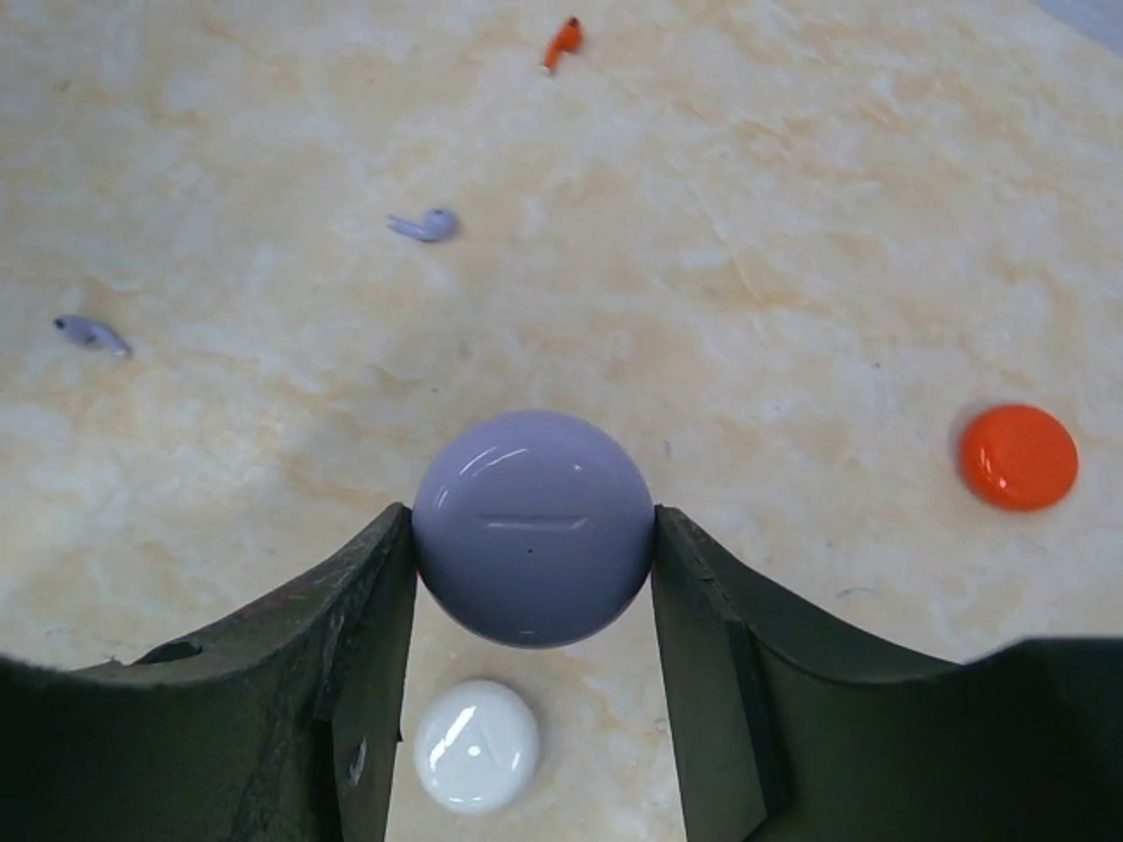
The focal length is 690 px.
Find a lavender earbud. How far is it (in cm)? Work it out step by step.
Location: (439, 223)
Edge pixels: (388, 225), (457, 225)
Apparent span = 457 − 388 = 69 px
Real span ≈ 3.5 cm
Distance = focal length × real span / apparent span = 690 × 3.5 / 69 = 35.0 cm
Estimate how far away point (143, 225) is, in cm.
34.2
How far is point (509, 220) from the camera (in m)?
0.346
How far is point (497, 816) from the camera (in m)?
0.277
